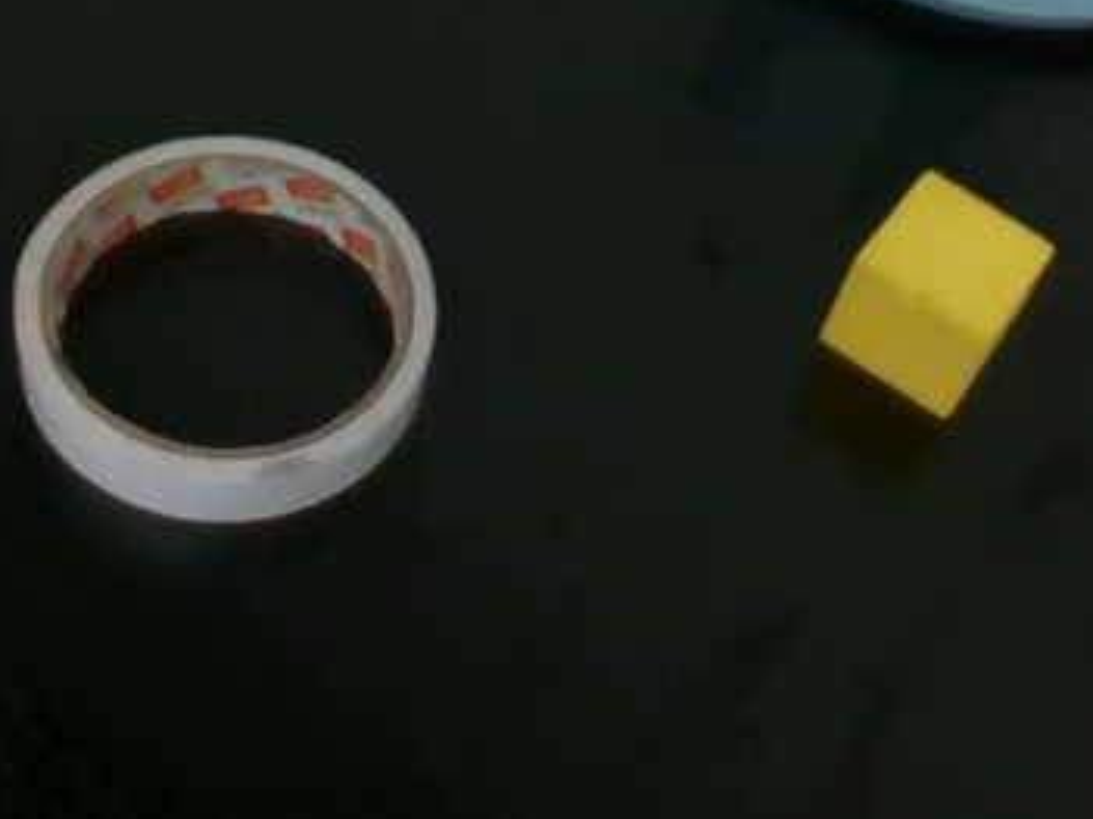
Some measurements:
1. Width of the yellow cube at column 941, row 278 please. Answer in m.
Width-wise, the yellow cube at column 941, row 278 comes in at 0.034 m.
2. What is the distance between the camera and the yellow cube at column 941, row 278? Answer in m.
Looking through the camera, the yellow cube at column 941, row 278 is about 0.411 m away.
